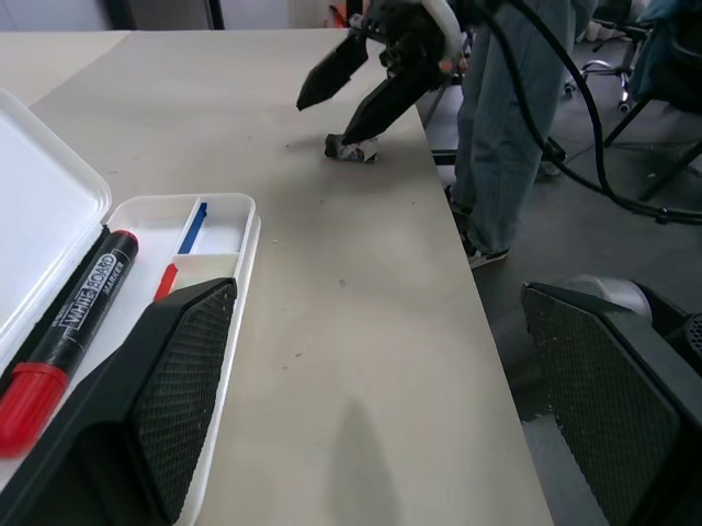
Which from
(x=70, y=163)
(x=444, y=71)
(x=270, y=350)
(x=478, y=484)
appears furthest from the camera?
(x=444, y=71)

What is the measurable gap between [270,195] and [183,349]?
226 millimetres

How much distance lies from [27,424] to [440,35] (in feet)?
1.01

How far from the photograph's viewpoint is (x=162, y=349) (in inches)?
2.61

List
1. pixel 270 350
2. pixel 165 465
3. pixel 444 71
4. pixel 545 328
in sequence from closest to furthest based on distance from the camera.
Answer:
pixel 165 465, pixel 545 328, pixel 270 350, pixel 444 71

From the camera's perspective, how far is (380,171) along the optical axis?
12.20 inches

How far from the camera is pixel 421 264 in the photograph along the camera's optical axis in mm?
238

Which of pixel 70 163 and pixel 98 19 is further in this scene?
pixel 98 19

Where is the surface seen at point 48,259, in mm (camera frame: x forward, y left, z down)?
(216, 152, -3)

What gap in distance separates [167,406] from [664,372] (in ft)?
0.24

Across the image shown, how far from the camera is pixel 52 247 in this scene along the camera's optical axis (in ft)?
0.72

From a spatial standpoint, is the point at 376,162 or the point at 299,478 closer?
the point at 299,478

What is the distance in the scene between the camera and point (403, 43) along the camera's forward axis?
0.958ft

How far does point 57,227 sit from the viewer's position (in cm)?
22.7

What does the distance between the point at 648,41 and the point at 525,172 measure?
2.477 ft

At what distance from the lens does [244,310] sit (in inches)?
8.40

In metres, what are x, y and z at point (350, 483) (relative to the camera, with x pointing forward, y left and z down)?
(0.152, 0.000, 0.078)

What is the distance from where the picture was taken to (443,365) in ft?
0.62

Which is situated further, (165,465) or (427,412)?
(427,412)

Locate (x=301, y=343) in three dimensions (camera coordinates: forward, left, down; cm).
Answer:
(19.8, 2.3, 3.6)

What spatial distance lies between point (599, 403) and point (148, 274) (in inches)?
8.69

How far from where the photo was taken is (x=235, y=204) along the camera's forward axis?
26.8cm

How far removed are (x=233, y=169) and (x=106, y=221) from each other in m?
0.09
